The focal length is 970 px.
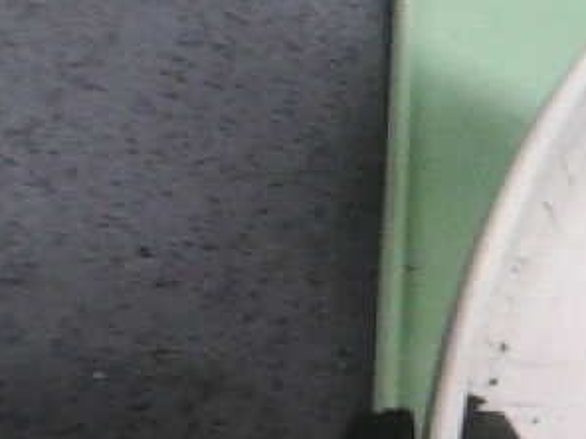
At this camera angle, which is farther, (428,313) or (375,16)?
(375,16)

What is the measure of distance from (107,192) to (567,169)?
0.14 m

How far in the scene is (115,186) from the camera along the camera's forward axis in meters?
0.25

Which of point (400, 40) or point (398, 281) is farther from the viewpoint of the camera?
point (400, 40)

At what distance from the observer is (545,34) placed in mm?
356

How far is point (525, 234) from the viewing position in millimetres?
133

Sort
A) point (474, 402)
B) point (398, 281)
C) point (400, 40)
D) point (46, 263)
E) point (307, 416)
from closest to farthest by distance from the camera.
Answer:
point (474, 402) < point (46, 263) < point (307, 416) < point (398, 281) < point (400, 40)

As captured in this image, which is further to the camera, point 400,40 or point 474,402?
point 400,40

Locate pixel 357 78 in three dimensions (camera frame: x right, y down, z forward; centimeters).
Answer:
(2.0, -4.4, 30.1)

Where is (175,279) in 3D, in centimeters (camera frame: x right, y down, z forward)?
(-2.9, 1.5, 24.7)

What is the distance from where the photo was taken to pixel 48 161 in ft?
0.79

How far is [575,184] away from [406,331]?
0.471ft

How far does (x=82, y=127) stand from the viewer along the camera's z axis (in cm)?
24.9

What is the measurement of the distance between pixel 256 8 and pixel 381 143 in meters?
0.05

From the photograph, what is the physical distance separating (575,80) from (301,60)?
17.8cm

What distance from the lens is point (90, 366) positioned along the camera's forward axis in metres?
0.23

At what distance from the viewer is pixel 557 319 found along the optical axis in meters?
0.14

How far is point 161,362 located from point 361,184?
0.279 ft

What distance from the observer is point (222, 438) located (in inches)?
9.44

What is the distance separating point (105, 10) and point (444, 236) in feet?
0.38

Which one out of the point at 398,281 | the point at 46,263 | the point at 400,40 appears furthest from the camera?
the point at 400,40

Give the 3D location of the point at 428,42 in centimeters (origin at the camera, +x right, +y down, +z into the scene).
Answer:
(4.5, -5.9, 32.0)

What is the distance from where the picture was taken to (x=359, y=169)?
0.953 feet
